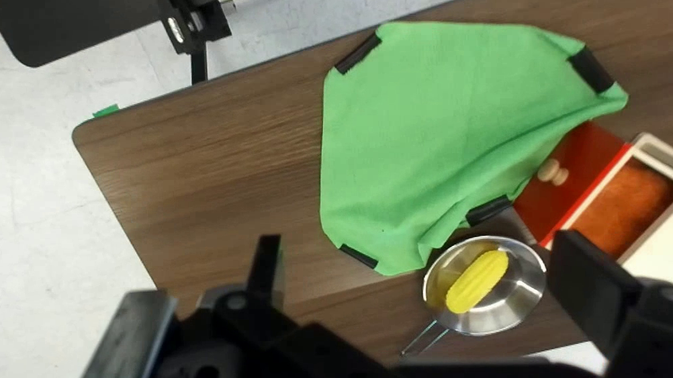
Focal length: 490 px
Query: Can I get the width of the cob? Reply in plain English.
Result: In reality, the cob is 1.4 in wide.
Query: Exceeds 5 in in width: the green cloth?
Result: yes
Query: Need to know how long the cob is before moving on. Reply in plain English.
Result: Measured end to end, the cob is approximately 3.8 in.
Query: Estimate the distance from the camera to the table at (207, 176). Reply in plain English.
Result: The table sits 20.8 in from the camera.
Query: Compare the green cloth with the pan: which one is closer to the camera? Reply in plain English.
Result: Between the pan and the green cloth, the nearer to the camera turns out to be the green cloth.
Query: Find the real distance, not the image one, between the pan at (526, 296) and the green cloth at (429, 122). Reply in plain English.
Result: A string stretched from the pan to the green cloth would measure 9.7 in.
